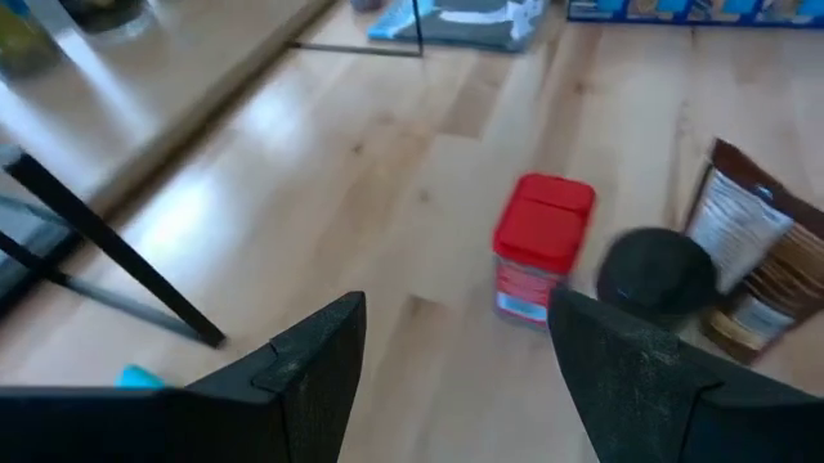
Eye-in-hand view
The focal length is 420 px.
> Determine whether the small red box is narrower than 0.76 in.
nope
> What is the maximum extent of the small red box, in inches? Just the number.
3.6
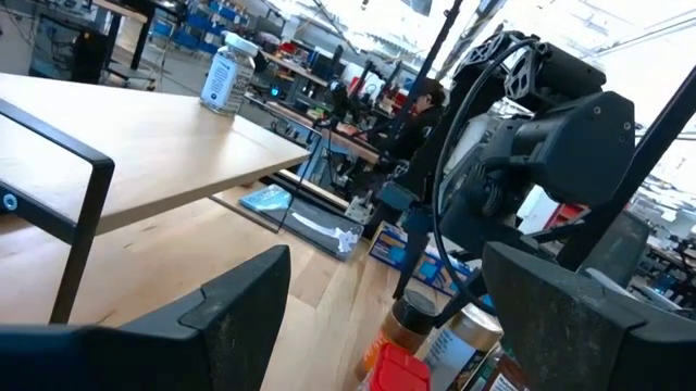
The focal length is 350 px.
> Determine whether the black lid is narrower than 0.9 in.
nope
